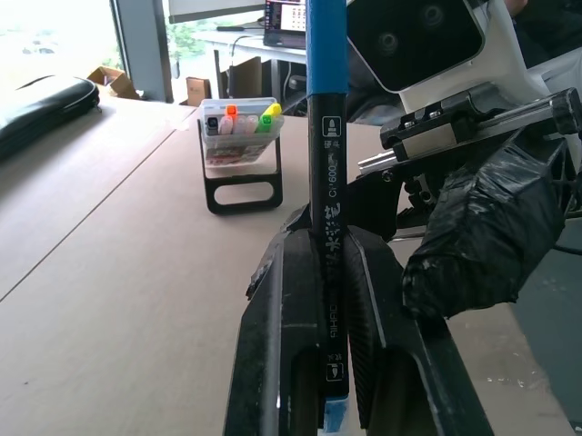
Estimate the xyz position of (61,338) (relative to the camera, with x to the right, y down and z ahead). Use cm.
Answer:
(-15.0, 7.8, 22.9)

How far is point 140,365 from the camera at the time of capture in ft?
0.715

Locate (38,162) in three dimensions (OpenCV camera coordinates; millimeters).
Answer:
(-292, -65, 407)

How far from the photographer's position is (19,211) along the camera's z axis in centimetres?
33.4

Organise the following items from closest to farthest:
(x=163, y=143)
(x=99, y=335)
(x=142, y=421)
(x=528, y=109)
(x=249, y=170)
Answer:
(x=528, y=109), (x=142, y=421), (x=99, y=335), (x=249, y=170), (x=163, y=143)

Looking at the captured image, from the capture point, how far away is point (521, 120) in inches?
4.44

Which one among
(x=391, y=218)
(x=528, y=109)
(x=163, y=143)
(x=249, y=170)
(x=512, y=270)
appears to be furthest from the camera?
(x=163, y=143)

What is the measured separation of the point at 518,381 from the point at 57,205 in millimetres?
407

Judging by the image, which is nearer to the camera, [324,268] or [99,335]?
[324,268]

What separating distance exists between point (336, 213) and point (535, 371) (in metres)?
0.224

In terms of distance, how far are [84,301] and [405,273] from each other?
0.256 m

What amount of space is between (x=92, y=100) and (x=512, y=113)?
1.855 feet

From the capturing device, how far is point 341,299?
0.286ft

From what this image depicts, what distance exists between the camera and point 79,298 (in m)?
0.256

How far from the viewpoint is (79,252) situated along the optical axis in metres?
0.295

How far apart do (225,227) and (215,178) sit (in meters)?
0.046

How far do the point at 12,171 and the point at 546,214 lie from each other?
1.576 ft

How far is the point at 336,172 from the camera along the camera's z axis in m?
0.090

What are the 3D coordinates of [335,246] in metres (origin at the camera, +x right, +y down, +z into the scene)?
(0.011, 0.007, 0.090)

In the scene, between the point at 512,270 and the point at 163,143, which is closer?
the point at 512,270

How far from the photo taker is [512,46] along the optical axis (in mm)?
112

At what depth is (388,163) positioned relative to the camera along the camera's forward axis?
0.472ft

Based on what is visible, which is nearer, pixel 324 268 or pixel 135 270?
pixel 324 268
